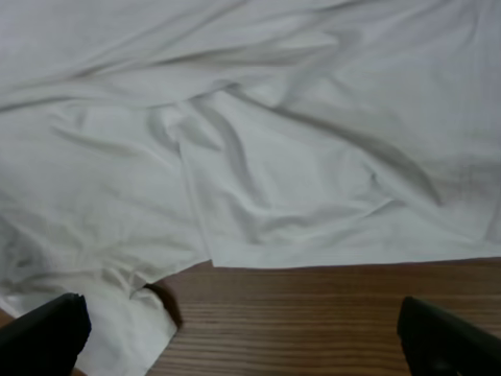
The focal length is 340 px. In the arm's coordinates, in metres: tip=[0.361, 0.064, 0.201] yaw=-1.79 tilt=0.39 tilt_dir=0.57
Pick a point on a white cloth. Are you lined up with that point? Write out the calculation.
White cloth: at (154, 136)
Where the gripper would land: (312, 190)
Error right in the image: about -0.154 m
Error up in the image: about 0.046 m
Image right, in the arm's axes = (cos(yaw), sin(yaw)) = (cos(-1.79), sin(-1.79)) = (-0.217, -0.976)
Image up, in the arm's axes = (-sin(yaw), cos(yaw)) = (0.976, -0.217)
Move = error right * image right + error up * image up = -0.154 * (-0.217, -0.976) + 0.046 * (0.976, -0.217) = (0.078, 0.140) m
Target = tip + move = (0.361, 0.064) + (0.078, 0.140) = (0.439, 0.204) m
Length of the move = sqrt(0.078^2 + 0.140^2) = 0.160 m
Lined up (within 0.02 m)? 0.160 >= 0.02, so no
